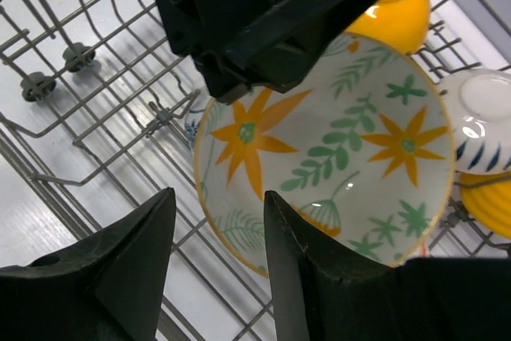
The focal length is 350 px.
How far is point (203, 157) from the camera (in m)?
0.167
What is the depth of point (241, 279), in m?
0.381
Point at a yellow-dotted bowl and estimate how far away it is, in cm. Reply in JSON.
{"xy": [396, 21], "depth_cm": 32.6}
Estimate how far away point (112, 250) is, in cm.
8.2
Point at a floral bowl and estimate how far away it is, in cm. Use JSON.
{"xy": [354, 146], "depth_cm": 20.2}
